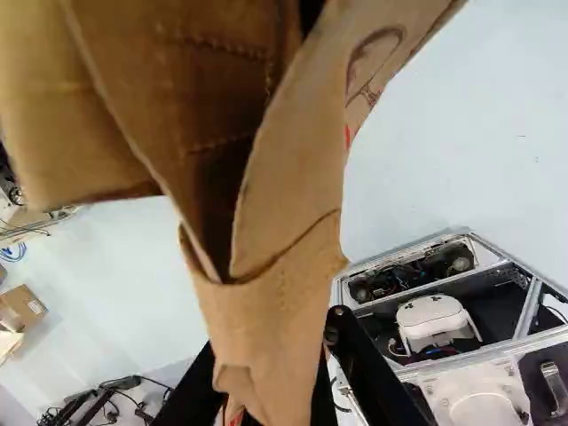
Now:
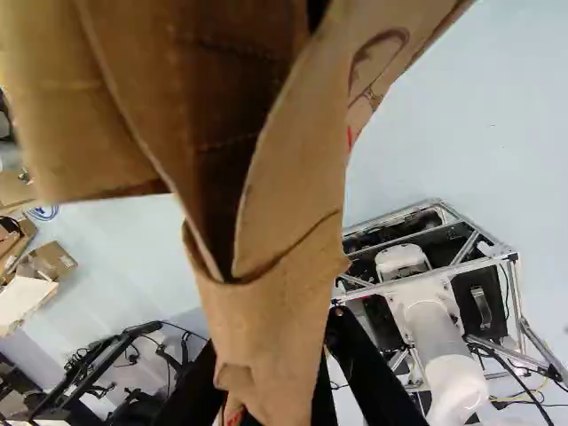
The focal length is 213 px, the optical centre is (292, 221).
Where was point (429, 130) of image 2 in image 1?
[445, 146]
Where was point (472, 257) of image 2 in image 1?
[541, 323]
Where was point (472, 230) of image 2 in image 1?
[529, 276]
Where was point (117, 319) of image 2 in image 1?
[93, 372]
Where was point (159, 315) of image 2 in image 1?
[137, 369]
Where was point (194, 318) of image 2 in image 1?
[176, 372]
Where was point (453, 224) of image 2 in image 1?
[498, 266]
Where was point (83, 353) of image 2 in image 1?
[55, 412]
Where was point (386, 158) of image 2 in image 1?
[395, 181]
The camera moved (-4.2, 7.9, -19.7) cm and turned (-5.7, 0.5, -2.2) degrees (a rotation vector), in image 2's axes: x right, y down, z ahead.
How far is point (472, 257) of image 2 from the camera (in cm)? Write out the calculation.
Same point in image 1: (541, 323)
Lens distortion: too large to triangulate
Depth ≈ 66.4 cm
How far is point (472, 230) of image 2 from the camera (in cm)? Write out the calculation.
Same point in image 1: (529, 276)
Lens distortion: too large to triangulate
Depth ≈ 73.9 cm
